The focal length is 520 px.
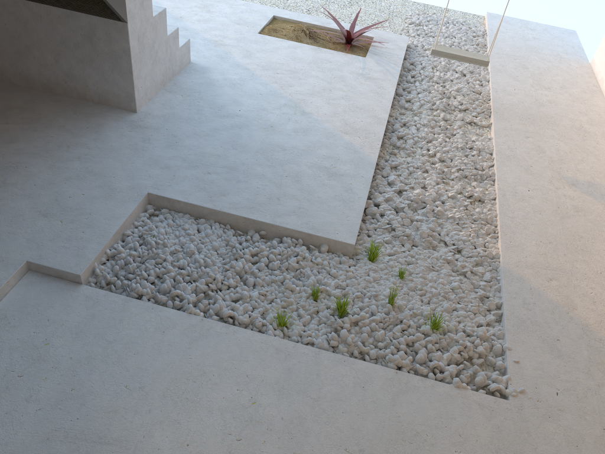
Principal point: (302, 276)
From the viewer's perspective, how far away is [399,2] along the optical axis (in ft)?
20.9

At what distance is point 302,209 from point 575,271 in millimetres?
1611

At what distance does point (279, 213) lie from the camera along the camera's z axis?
2939mm

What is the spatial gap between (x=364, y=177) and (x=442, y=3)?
699 centimetres

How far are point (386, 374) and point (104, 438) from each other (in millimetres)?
1184

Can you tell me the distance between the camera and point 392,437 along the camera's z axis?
2.10m

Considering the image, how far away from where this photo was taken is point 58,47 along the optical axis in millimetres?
3329

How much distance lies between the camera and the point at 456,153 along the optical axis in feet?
12.6

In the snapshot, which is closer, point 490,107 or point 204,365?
point 204,365

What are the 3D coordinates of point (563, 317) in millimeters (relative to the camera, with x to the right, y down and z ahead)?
(1361, 212, 2716)

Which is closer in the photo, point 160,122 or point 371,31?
point 160,122

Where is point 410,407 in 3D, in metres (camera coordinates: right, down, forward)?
(0.46, 0.55, 2.21)

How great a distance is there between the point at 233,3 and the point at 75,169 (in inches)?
126

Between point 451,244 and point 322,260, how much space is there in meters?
0.83

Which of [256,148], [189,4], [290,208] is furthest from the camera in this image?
[189,4]

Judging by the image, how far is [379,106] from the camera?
159 inches

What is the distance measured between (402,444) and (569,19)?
9532mm

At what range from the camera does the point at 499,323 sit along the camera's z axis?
270cm

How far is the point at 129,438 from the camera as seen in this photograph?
196 cm

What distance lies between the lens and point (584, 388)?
240 centimetres

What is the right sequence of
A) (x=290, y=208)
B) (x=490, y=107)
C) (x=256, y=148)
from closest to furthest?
(x=290, y=208), (x=256, y=148), (x=490, y=107)

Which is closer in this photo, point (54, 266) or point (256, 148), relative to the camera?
point (54, 266)

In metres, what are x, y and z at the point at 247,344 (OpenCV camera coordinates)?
(-0.25, 0.31, 2.33)
